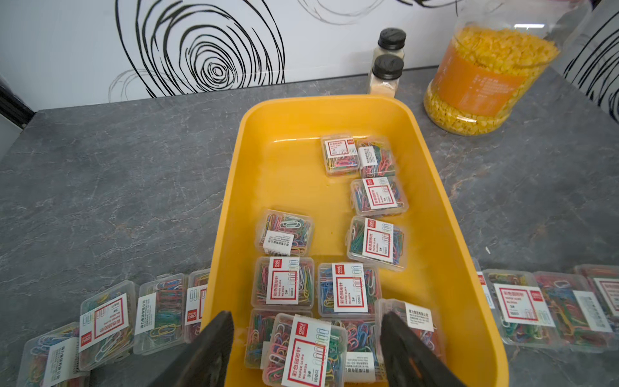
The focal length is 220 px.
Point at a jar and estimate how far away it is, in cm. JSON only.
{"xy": [510, 35], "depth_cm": 27.0}
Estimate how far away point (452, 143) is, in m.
0.375
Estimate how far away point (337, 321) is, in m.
0.226
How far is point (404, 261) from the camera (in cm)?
25.7
